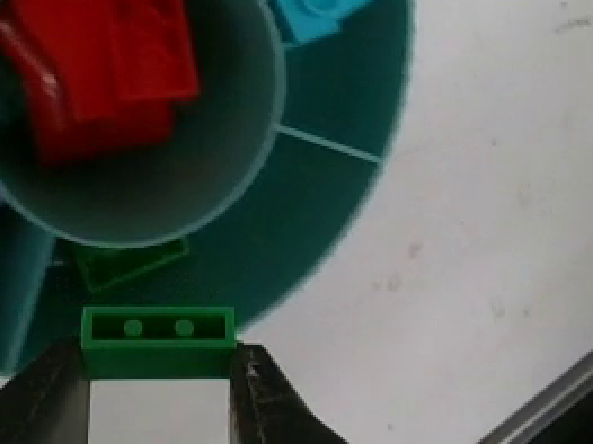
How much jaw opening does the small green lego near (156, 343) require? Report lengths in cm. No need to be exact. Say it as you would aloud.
One centimetre.
